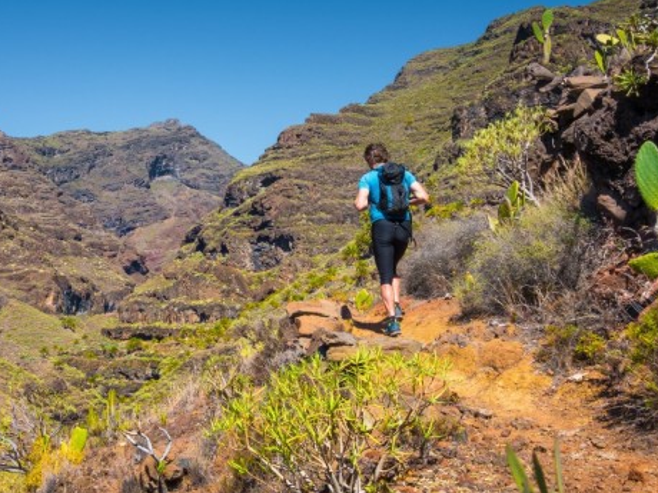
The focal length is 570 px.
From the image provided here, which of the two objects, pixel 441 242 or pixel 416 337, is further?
pixel 441 242

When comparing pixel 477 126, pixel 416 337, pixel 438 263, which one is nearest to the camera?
pixel 416 337

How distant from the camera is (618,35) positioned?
733cm

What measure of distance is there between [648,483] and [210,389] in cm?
496

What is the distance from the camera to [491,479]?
3.39 metres

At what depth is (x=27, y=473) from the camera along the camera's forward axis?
847cm

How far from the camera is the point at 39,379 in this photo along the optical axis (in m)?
64.1

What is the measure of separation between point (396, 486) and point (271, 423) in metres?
0.89

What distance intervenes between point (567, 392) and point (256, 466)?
8.07 feet

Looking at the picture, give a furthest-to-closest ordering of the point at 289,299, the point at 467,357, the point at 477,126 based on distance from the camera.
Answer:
the point at 477,126 > the point at 289,299 > the point at 467,357

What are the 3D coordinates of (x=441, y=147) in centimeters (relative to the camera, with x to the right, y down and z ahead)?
(1106, -986, 5940)

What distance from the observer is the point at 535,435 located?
398cm

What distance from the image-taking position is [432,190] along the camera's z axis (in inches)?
1100

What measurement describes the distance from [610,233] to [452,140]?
52.6 metres

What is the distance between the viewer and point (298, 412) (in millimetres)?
3025

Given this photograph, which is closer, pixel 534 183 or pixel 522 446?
pixel 522 446

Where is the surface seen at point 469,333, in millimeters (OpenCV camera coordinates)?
(1466, 928, 6223)

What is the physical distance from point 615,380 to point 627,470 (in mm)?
1254

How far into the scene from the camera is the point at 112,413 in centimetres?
775

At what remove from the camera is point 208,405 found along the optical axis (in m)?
6.73

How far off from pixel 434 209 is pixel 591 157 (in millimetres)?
7413

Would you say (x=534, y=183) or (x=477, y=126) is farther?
(x=477, y=126)

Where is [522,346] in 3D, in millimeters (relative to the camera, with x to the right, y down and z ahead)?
(1789, 943, 5559)
